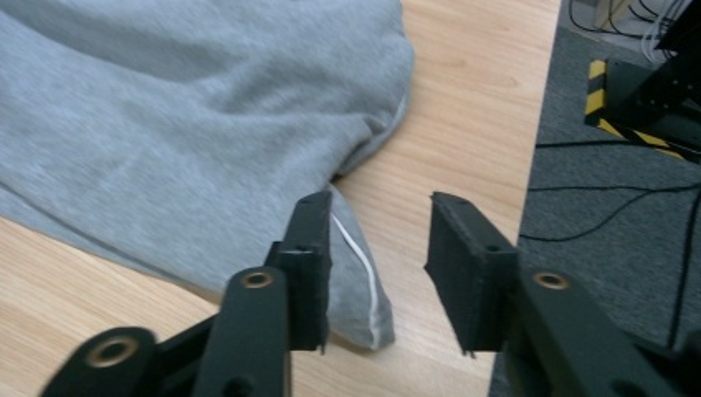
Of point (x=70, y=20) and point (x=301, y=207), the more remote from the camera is point (x=70, y=20).
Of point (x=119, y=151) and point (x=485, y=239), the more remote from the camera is point (x=119, y=151).
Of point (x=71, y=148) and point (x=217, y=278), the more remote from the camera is point (x=71, y=148).
